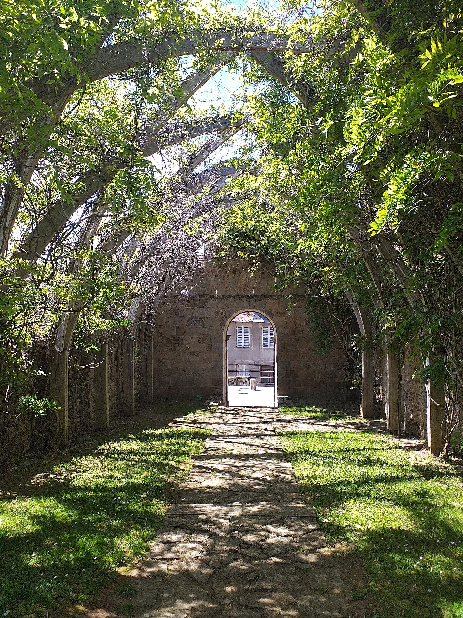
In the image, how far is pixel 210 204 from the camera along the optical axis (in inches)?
372

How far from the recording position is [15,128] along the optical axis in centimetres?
328

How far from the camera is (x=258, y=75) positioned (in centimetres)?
492

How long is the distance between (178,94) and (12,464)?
14.4ft

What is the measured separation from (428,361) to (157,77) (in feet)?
13.8

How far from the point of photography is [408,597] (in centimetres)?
238

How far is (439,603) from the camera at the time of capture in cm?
229

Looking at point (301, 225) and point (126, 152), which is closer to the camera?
point (126, 152)

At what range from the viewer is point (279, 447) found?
257 inches

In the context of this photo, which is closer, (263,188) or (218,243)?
(263,188)

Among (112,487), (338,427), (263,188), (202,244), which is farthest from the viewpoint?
(202,244)

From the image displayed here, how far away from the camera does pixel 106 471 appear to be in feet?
16.4

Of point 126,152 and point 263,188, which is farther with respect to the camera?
point 263,188

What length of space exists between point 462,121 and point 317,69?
170 centimetres

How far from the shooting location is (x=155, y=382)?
1195 centimetres

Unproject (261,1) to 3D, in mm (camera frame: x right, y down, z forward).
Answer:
(319, -3218, 4711)

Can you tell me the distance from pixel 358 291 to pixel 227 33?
4.40 m

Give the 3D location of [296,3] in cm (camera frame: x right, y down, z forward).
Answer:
(59, -277, 409)

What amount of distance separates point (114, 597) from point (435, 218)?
3.54 metres

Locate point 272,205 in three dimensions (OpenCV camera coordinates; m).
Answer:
(0.81, -2.01, 8.76)

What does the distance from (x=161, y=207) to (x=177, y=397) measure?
646cm

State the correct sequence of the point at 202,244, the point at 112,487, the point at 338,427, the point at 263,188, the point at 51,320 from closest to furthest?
the point at 112,487 < the point at 51,320 < the point at 263,188 < the point at 338,427 < the point at 202,244

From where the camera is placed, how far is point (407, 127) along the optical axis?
8.13 ft
